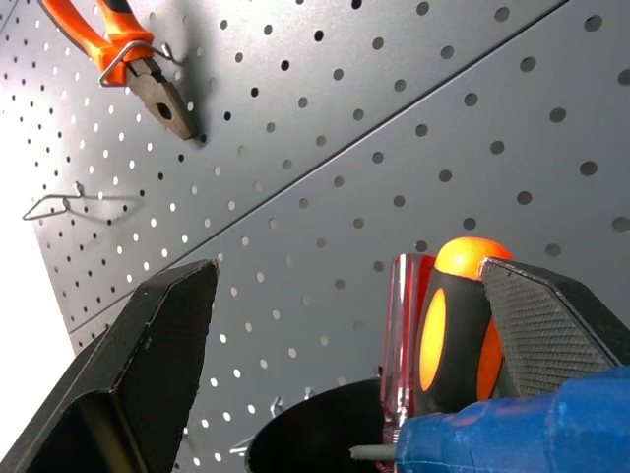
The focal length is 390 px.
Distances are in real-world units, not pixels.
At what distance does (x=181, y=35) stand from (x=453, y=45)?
0.626 feet

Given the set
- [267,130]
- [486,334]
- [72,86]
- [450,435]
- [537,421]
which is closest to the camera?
[537,421]

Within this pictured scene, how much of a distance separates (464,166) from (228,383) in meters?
0.218

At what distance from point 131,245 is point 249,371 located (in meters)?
0.150

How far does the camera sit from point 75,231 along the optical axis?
0.372 m

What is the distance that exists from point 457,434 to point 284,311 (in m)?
0.181

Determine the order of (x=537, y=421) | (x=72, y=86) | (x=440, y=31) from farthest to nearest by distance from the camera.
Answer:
(x=72, y=86), (x=440, y=31), (x=537, y=421)

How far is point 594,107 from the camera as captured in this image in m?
0.162

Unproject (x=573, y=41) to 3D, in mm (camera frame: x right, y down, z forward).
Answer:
(110, -83, 163)

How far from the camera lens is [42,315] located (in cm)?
41.6

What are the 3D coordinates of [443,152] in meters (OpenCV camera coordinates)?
(0.065, -0.043, 0.195)

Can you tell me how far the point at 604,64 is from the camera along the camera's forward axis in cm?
15.9

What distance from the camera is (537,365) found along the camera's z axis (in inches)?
3.08

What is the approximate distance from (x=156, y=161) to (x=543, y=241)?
0.266 m

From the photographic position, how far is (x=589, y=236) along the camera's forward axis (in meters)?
0.168

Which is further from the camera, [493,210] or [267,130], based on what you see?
[267,130]

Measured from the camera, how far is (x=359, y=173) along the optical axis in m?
0.218

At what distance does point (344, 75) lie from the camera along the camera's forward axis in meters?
0.217

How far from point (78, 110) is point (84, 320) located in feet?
0.656

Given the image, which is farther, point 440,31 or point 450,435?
point 440,31

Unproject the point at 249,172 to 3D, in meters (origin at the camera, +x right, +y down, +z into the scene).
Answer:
(-0.042, -0.043, 0.257)

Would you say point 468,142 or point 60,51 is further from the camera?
point 60,51

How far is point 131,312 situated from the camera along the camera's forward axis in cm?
7.2
